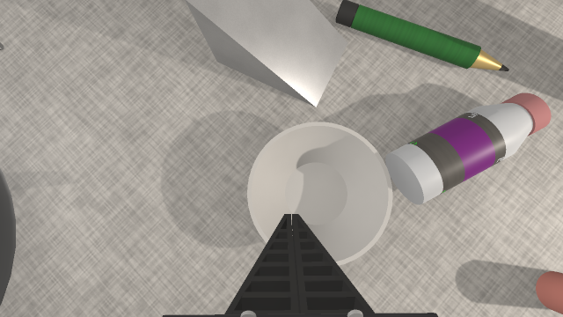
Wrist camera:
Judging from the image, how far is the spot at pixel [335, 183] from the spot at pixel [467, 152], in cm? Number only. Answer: 9.1
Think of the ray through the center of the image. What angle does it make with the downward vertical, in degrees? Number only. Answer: 9
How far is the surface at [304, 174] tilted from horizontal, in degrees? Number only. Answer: 0
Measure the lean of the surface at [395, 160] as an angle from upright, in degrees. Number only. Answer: 1
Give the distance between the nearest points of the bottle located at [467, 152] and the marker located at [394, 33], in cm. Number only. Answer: 2.6
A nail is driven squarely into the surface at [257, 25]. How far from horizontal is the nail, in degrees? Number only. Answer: 51
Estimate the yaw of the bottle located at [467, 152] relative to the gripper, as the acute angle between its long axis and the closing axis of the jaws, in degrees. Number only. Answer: 27
